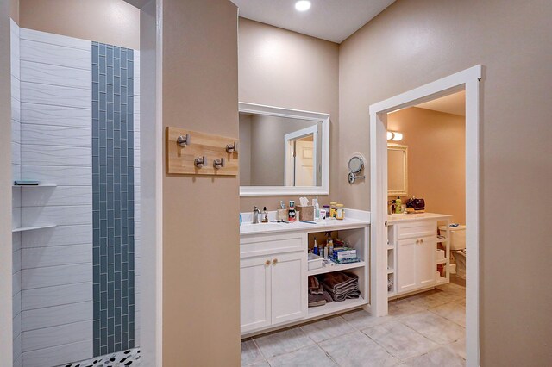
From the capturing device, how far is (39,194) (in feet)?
5.71

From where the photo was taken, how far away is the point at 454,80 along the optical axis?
1.84 metres

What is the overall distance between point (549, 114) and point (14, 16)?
3194 mm

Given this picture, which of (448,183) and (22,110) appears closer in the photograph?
(22,110)

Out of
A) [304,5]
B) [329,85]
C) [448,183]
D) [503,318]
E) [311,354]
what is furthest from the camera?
[448,183]

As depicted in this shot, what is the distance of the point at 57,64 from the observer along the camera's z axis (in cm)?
178

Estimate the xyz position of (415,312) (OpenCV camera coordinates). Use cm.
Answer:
(137, 127, 260)

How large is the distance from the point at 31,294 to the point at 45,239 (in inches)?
14.3

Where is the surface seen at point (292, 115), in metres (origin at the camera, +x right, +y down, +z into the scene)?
(0.18, -0.72, 2.77)

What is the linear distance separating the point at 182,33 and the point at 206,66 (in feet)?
0.54

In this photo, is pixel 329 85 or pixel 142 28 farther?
pixel 329 85

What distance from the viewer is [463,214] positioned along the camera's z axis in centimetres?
420

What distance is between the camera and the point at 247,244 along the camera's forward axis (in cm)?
204

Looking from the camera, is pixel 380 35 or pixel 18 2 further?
pixel 380 35

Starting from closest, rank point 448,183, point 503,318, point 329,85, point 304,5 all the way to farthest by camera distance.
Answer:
point 503,318 → point 304,5 → point 329,85 → point 448,183

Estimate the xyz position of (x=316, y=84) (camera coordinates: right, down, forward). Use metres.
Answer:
(0.45, -1.08, 2.88)

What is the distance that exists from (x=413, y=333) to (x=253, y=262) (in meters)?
1.49

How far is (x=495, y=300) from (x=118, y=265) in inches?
99.3

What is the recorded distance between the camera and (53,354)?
180 centimetres

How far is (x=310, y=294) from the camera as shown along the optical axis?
97.6 inches

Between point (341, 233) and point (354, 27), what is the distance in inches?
85.0

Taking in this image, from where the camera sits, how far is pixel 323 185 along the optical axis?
294 cm

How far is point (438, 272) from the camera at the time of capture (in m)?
3.11
